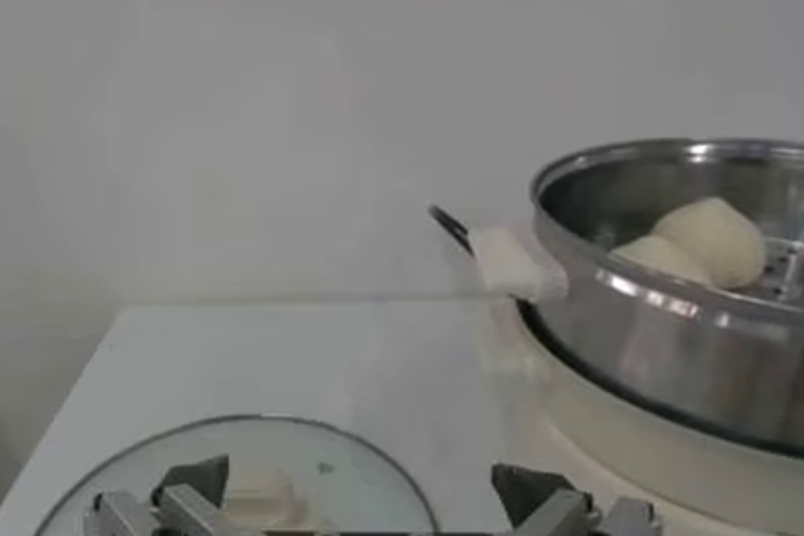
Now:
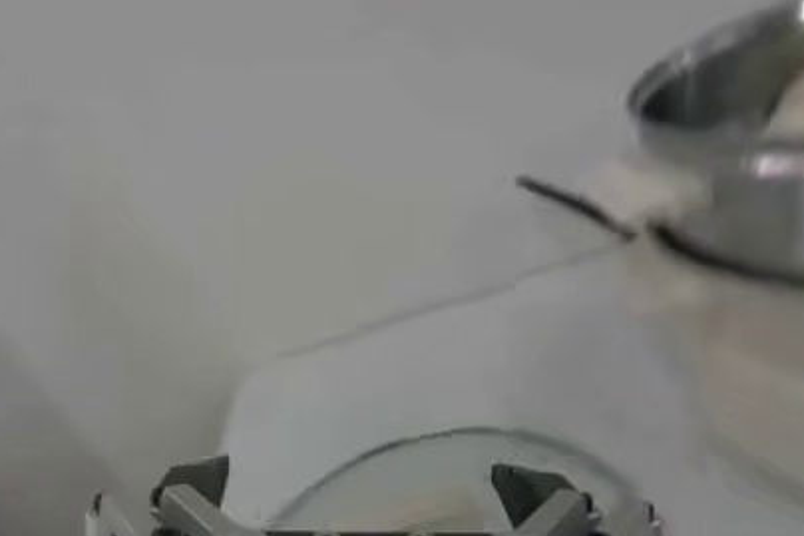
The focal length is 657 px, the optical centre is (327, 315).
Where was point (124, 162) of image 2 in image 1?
[54, 62]
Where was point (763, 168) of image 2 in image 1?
[615, 283]
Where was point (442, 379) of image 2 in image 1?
[303, 370]
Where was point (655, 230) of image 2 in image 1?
[516, 300]
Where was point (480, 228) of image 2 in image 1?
[381, 240]
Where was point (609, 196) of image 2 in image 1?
[488, 259]
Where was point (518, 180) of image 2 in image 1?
[430, 208]
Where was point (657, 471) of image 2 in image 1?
[459, 506]
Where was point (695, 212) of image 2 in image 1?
[551, 300]
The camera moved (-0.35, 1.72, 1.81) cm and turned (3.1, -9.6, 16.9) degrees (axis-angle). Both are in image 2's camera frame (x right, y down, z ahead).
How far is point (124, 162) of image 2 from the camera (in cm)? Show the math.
Match in image 1: (54, 62)
Lens distortion: small
Without the rotation = (54, 62) rotated by (-3.1, 9.6, -16.9) degrees = (127, 183)
Shift in y = 183 - 162 = 21 px
Pixels from centre = 183 - 315 = -132 px
Depth = (focal length × move down - pixels from centre × move ahead) / shift = (657 × 1.72 - (-132) × 1.81) / 21 = (1130.04 - (-238.92)) / 21 = 1368.96 / 21 = 65.2 cm
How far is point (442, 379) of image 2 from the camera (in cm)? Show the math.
Match in image 1: (303, 370)
Lens distortion: small
Without the rotation = (303, 370) rotated by (-3.1, 9.6, -16.9) degrees = (435, 395)
Shift in y = 395 - 379 = 16 px
Pixels from centre = 395 - 315 = 80 px
Depth = (focal length × move down - pixels from centre × move ahead) / shift = (657 × 1.72 - 80 × 1.81) / 16 = (1130.04 - 144.8) / 16 = 985.24 / 16 = 61.6 cm
